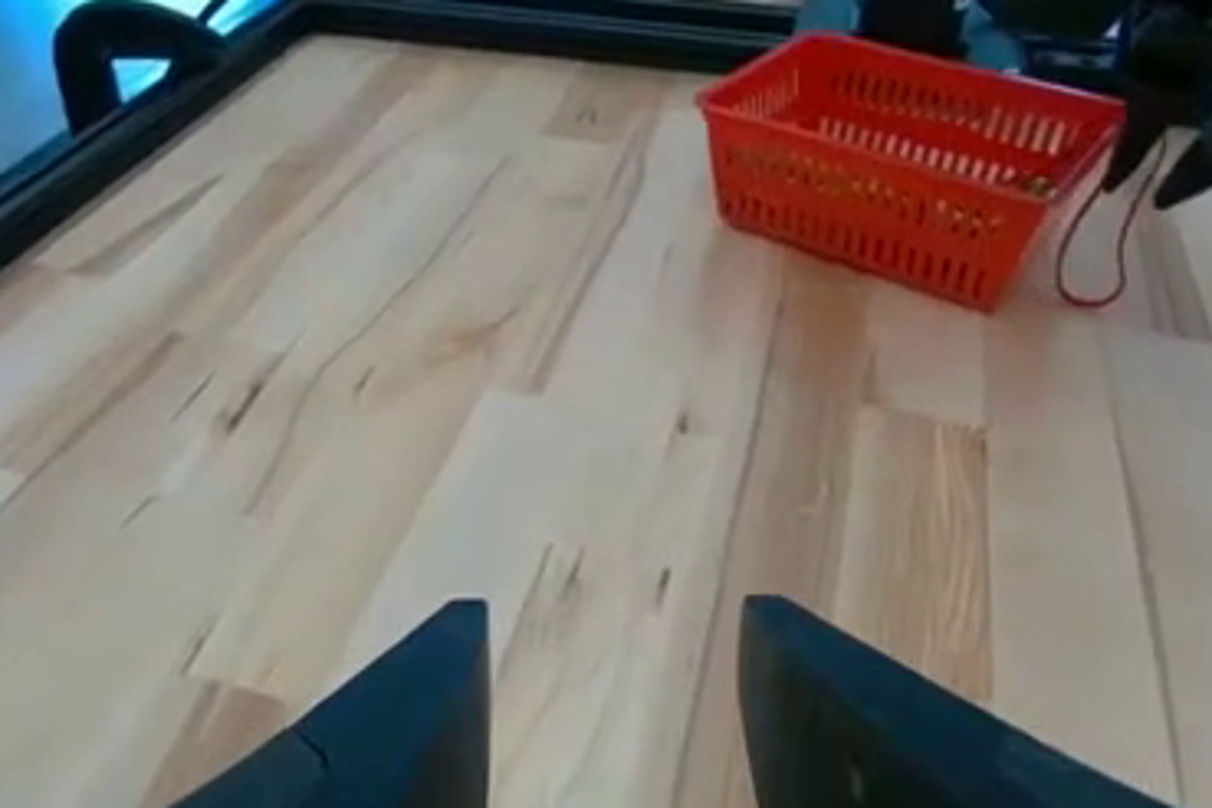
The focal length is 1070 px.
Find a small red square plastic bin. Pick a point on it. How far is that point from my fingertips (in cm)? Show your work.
Where the fingertips would meet: pixel (628, 649), depth ≈ 11.0 cm
Small red square plastic bin: pixel (898, 205), depth ≈ 41.5 cm
Forward = object depth − fingertip depth = 41.5 − 11.0 = 30.5 cm
Right of the fingertips ≈ 13.4 cm
Down from the fingertips ≈ -12.0 cm
Total distance = √(forward² + right² + down²) = √(30.5² + 13.4² + (-12.0)²) = 35.4 cm
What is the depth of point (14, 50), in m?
2.940
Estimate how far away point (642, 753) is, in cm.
27.3
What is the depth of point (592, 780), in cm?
26.8
